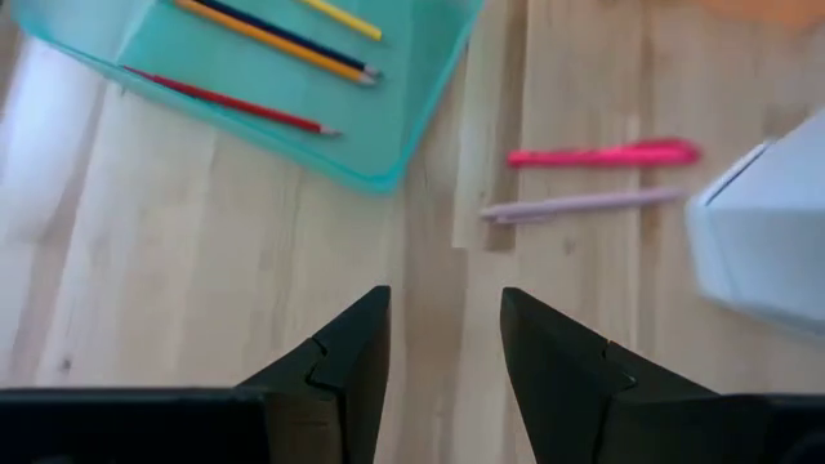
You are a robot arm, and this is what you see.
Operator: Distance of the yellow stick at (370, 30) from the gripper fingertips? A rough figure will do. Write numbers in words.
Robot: twenty-eight centimetres
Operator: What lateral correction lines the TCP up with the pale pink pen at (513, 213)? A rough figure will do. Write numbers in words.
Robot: six centimetres right
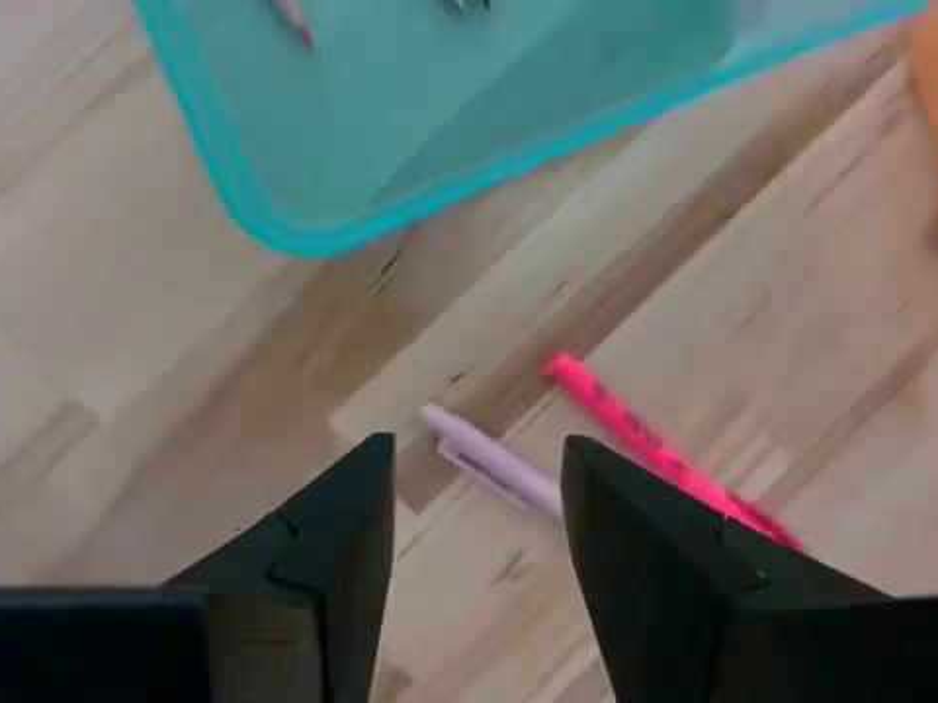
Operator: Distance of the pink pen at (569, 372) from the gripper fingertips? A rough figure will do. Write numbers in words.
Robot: eleven centimetres
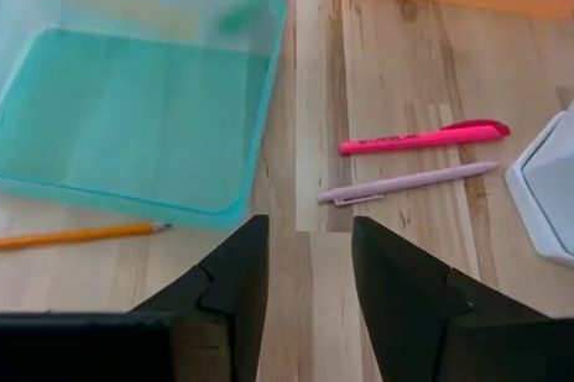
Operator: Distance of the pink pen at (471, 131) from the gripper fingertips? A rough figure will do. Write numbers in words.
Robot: twenty-six centimetres
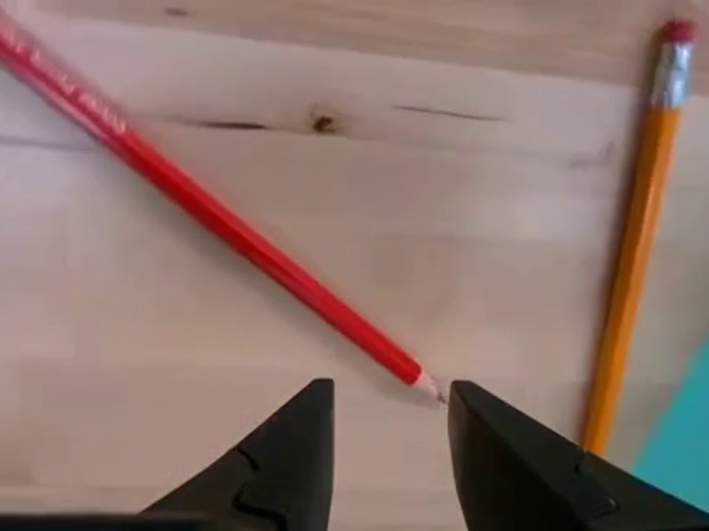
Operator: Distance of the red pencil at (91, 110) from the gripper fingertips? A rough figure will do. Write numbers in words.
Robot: ten centimetres
